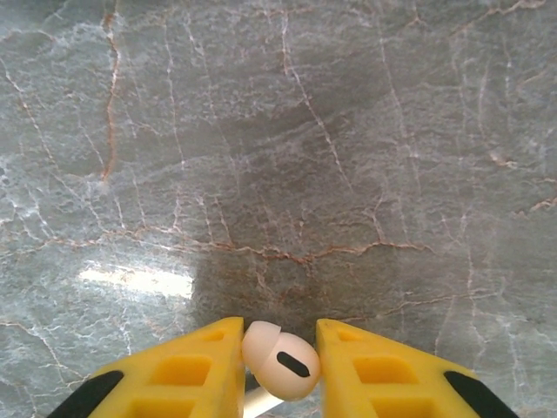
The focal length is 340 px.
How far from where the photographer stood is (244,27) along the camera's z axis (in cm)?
7.3

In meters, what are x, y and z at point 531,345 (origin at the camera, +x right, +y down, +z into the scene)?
(0.067, 0.037, 0.090)

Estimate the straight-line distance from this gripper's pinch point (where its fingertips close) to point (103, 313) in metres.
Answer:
0.051

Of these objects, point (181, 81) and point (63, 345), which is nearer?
point (181, 81)

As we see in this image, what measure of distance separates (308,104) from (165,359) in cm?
6.2

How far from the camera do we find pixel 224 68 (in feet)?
0.247

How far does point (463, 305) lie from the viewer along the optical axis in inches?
3.47

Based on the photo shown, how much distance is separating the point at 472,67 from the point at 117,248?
0.095 m

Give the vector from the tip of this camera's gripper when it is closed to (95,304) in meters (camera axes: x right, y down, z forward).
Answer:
(-0.052, -0.008, 0.001)

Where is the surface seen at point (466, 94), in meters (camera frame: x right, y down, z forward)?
(0.040, -0.025, 0.074)

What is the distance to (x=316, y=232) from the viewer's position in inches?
3.34

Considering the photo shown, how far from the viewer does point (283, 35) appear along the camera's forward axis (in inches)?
2.87

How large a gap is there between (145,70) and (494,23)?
76 mm

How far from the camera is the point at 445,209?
0.081 metres

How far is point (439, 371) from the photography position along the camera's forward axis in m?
0.063

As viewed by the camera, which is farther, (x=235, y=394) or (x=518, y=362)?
(x=518, y=362)

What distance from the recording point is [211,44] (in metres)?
0.074

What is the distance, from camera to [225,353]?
70mm

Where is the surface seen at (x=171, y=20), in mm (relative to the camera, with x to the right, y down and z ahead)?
(-24, -40, 73)

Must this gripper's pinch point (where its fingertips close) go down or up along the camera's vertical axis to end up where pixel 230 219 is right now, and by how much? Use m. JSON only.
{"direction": "up", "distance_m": 0.032}

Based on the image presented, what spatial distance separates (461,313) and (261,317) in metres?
0.053

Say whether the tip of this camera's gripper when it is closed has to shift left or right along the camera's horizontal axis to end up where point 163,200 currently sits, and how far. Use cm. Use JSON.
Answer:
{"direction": "left", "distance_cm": 3.0}

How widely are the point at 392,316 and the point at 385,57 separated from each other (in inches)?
2.53

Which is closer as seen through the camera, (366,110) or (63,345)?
(366,110)
